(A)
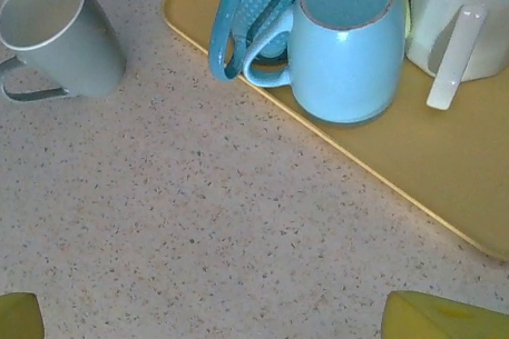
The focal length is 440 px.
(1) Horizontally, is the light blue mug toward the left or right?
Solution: right
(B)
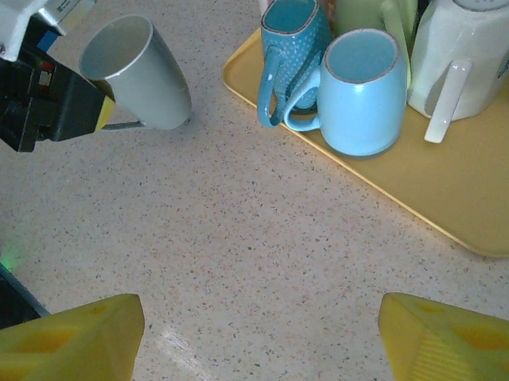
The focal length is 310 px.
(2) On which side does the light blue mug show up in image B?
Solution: right
